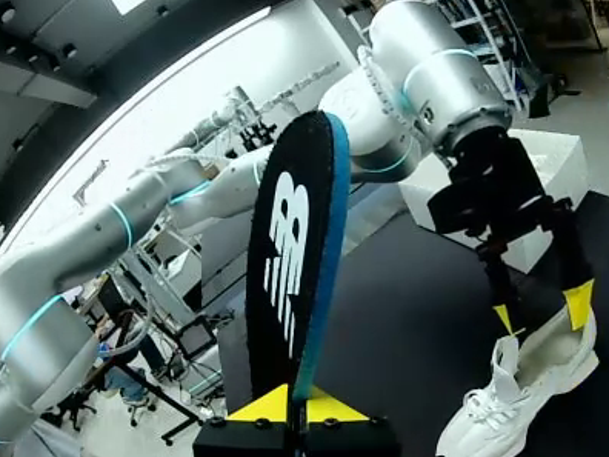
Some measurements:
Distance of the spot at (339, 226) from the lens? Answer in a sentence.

It's roughly 9.1 centimeters from the lens.

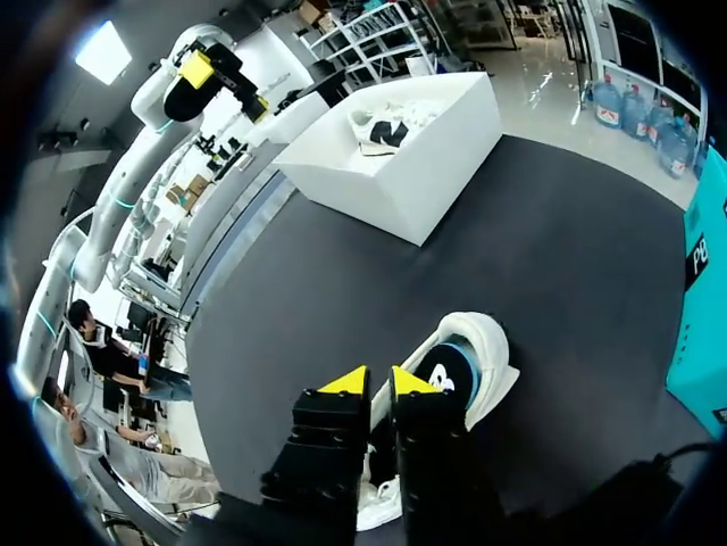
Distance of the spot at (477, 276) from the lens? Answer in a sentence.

It's roughly 27.6 centimeters from the lens.

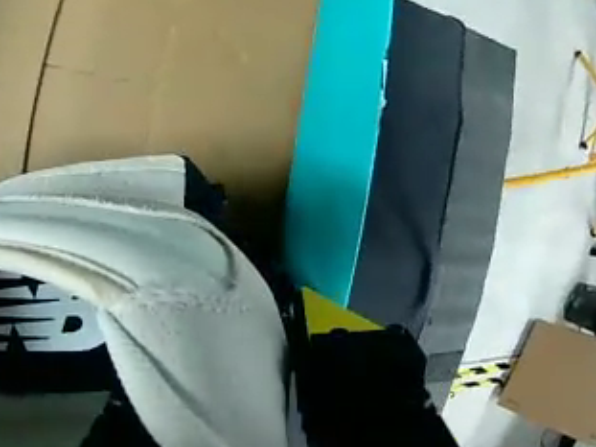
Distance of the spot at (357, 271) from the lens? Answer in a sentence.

It's roughly 43.3 centimeters from the lens.

